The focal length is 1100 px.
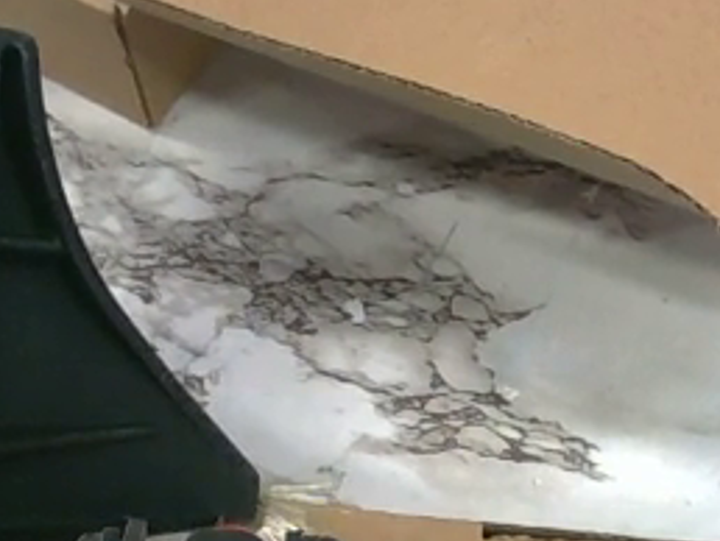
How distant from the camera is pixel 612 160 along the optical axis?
10.02 inches

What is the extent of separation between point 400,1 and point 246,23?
43 mm

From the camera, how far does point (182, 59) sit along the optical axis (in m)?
0.38

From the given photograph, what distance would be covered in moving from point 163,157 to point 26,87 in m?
0.18

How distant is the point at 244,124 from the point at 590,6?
0.13 metres

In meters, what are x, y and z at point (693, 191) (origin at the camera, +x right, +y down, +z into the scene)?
(0.078, -0.018, 0.268)

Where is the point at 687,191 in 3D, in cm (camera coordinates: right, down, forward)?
(7.6, -1.8, 26.8)

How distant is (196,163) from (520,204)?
4.34 inches

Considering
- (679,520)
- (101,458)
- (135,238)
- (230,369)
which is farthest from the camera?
(135,238)

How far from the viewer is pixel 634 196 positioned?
0.37m

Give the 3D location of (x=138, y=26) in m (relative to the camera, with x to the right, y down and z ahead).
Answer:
(-0.069, -0.075, 0.346)

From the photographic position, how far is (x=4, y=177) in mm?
205

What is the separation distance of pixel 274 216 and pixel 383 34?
8.4 centimetres

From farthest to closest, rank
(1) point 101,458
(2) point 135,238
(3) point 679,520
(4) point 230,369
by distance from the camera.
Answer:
(2) point 135,238 → (4) point 230,369 → (3) point 679,520 → (1) point 101,458

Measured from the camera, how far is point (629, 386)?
339 millimetres

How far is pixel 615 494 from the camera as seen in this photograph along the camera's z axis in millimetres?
323

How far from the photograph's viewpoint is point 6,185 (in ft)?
0.67

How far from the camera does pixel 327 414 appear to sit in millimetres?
337

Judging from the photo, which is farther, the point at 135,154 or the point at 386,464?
the point at 135,154

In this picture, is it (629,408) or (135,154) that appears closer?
(629,408)

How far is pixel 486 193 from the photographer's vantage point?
37.2cm

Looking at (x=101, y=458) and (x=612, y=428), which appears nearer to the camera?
(x=101, y=458)

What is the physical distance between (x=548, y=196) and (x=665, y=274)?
4.5cm
